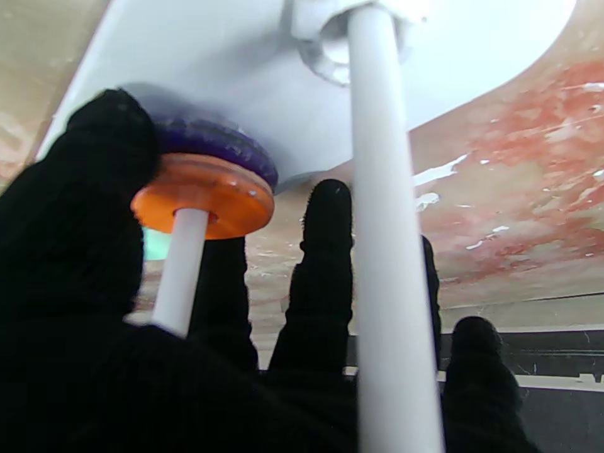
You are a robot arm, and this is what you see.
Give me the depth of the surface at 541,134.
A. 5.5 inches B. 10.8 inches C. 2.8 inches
A.
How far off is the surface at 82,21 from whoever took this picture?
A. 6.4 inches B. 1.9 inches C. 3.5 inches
C.
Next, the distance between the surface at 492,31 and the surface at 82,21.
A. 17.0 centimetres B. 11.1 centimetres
B.
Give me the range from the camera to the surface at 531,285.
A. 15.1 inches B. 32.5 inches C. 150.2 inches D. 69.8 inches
A.
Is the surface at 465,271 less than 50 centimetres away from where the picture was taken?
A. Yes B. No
A.
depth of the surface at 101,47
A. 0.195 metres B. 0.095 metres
B.
